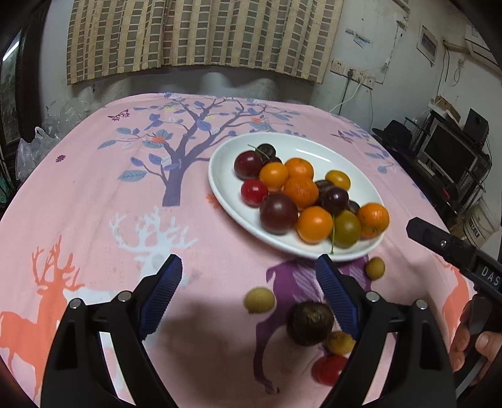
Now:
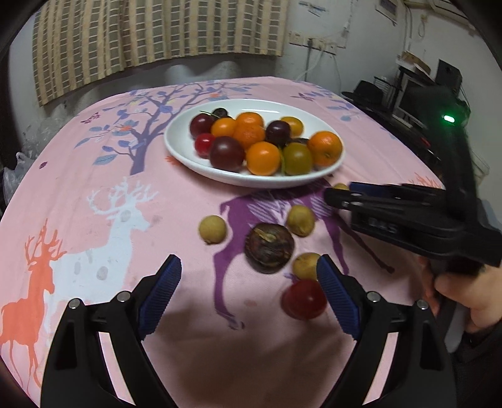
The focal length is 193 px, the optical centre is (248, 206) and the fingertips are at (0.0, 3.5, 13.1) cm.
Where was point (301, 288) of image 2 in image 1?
[335, 365]
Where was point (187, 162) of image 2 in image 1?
[233, 213]
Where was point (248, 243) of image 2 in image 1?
[293, 318]
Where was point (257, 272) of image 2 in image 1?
[295, 344]
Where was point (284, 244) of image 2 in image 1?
[327, 326]
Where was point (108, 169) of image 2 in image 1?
[136, 190]
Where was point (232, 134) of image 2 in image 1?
[283, 185]
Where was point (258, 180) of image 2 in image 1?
[308, 250]
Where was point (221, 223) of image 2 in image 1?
[271, 299]
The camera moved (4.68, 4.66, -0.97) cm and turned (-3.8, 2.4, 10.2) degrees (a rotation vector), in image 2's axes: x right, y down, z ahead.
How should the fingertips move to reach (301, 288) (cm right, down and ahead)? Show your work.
Match in image 1: (335, 365)
Lens distortion: too large to triangulate
Depth by eye ~ 11.9 cm
Right of the camera ~ 3.6 cm
Down from the camera ~ 5.5 cm
Offset = (right, down, depth) - fingertips = (3.6, 5.5, 11.9) - (0.0, 3.5, 13.1) = (3.6, 2.0, -1.2) cm
Is that point where the fingertips would close? maybe
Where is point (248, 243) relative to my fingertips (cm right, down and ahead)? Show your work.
Match in image 1: (293, 318)
Lens distortion: too large to triangulate
Depth by eye ~ 14.7 cm
Right of the camera = (x - centre x) * depth / focal length = (248 - 248) * 14.7 / 193 = 0.0 cm
Down from the camera = (y - centre y) * depth / focal length = (243 - 206) * 14.7 / 193 = 2.8 cm
Offset = (right, down, depth) - fingertips = (0.0, 2.8, 14.7) - (0.0, 3.5, 13.1) = (0.0, -0.7, 1.6) cm
Is that point where the fingertips would close? no
